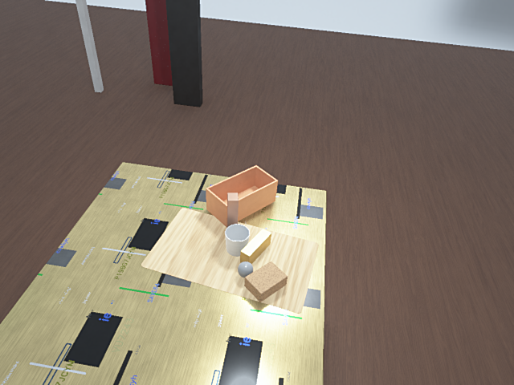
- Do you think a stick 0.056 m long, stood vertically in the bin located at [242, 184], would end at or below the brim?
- yep
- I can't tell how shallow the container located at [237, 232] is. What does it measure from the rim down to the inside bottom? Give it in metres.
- 0.061 m
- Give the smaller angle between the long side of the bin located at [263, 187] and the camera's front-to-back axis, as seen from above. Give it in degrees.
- 46°
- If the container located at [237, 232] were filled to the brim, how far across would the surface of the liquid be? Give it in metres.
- 0.067 m
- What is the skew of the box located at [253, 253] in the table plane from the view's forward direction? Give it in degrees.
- 31°
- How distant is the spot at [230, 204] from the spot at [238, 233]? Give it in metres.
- 0.101 m
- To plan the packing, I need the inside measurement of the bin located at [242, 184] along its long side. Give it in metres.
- 0.198 m
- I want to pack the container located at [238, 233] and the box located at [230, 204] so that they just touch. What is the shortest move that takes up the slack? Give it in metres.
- 0.014 m
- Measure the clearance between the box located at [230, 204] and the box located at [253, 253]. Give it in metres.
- 0.067 m
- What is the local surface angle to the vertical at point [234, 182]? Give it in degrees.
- 0°
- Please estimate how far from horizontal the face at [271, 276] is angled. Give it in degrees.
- 0°
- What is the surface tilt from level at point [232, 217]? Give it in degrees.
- 90°
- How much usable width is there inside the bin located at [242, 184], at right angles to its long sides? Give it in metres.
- 0.097 m
